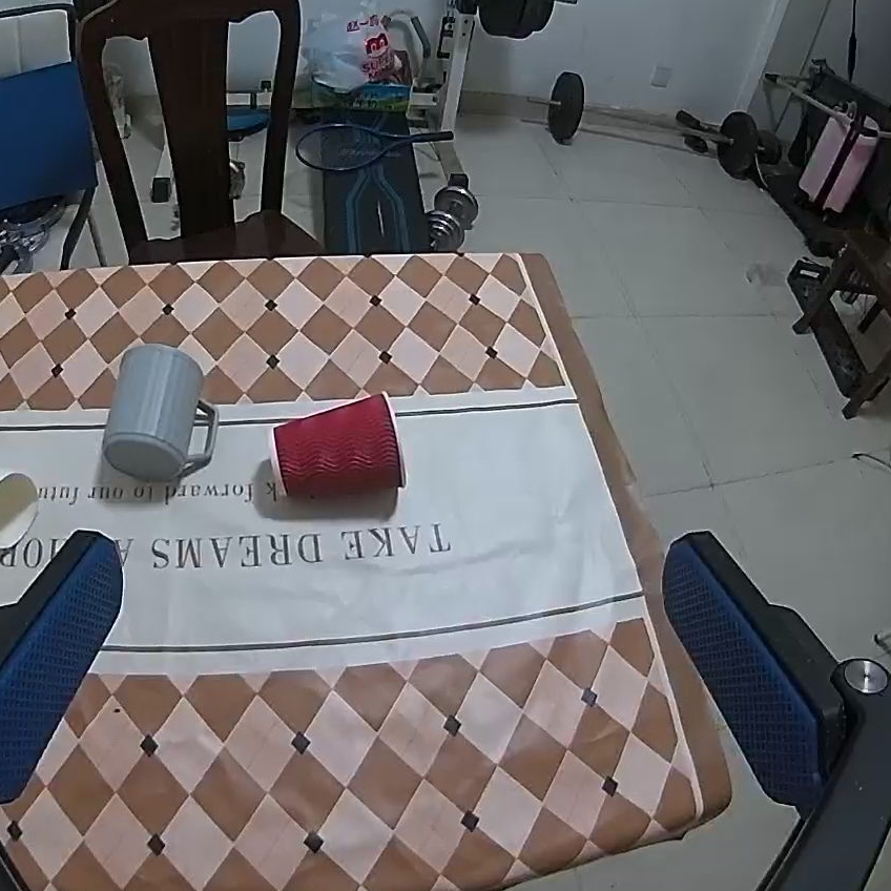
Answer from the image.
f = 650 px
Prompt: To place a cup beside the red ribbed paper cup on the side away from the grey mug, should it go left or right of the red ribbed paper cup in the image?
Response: right

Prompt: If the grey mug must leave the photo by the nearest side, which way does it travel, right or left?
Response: left

